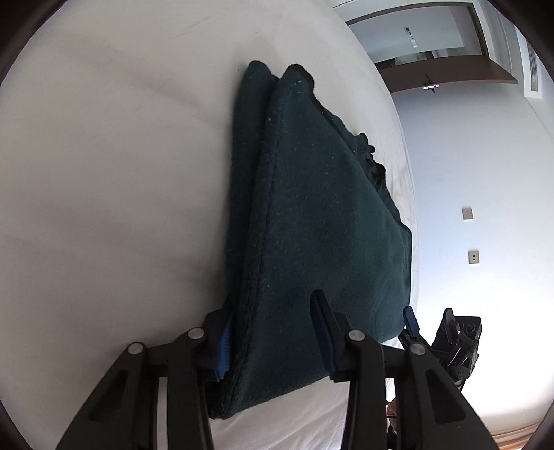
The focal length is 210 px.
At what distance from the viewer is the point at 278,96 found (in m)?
0.121

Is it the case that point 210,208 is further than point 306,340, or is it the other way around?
point 306,340

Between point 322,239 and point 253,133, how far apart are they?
3.26 inches

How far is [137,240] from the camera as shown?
7.3 cm

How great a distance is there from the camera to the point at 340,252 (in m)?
0.162

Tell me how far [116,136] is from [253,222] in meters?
0.079

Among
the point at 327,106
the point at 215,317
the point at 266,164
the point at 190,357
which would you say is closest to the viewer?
the point at 190,357

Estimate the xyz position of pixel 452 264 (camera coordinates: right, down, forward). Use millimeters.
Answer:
(1243, 169, 1130)

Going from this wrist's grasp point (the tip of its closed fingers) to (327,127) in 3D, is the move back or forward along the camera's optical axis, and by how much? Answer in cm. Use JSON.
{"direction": "forward", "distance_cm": 3.3}

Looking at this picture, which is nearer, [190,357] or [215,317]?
[190,357]

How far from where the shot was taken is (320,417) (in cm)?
17.8

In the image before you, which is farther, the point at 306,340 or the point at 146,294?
the point at 306,340

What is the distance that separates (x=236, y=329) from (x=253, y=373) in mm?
28

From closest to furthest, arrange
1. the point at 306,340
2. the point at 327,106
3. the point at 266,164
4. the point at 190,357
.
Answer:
the point at 190,357 → the point at 266,164 → the point at 306,340 → the point at 327,106

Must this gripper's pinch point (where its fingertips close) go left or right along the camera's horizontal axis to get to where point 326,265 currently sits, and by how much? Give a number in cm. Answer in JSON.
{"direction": "right", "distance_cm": 3.5}

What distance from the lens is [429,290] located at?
1.222 meters

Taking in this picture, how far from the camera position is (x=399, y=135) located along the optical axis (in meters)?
0.736

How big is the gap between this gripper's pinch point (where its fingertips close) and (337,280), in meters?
0.057

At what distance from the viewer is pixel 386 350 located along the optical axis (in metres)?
0.069

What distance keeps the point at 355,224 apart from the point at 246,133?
0.392ft

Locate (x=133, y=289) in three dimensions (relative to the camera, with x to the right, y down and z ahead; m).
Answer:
(-0.057, 0.019, 0.070)

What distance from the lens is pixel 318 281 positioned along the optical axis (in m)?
0.141

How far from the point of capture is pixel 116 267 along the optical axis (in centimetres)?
6.6

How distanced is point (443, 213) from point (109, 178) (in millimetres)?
1772

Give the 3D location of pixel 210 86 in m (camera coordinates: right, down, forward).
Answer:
(-0.040, -0.094, 0.100)

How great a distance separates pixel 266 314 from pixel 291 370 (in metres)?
0.048

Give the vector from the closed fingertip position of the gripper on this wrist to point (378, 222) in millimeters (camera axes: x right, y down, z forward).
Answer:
(126, -58, 112)
